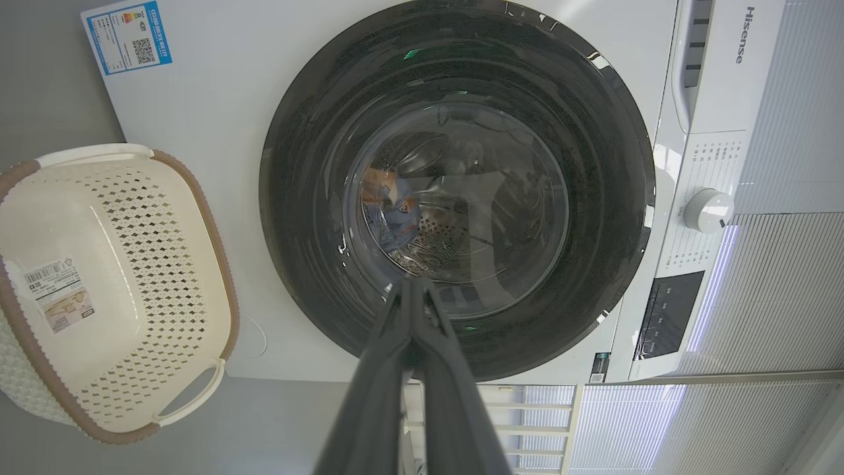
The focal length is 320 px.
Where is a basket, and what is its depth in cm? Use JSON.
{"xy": [119, 304], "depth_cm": 41.1}
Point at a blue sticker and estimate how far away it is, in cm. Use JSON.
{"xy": [127, 28], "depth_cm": 36.1}
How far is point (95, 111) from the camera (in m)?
0.391
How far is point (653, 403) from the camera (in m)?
1.232
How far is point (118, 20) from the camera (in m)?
0.359
